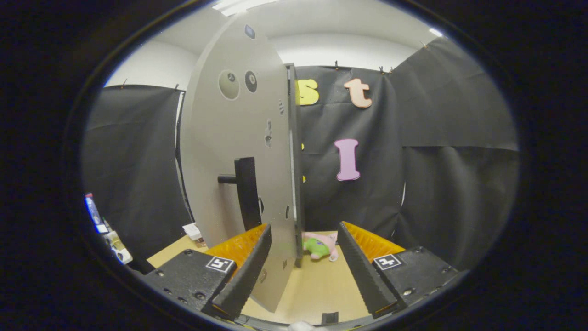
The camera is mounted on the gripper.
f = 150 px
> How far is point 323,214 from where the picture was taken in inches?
around 41.4 inches
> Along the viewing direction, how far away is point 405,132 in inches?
around 33.4 inches
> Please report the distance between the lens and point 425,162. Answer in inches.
around 26.7 inches
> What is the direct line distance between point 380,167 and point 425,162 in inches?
around 14.1 inches
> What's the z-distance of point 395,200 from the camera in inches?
around 37.3 inches
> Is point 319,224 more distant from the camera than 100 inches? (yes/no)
no
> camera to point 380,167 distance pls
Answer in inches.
around 37.9 inches
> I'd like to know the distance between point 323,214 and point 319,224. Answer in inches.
around 4.0 inches
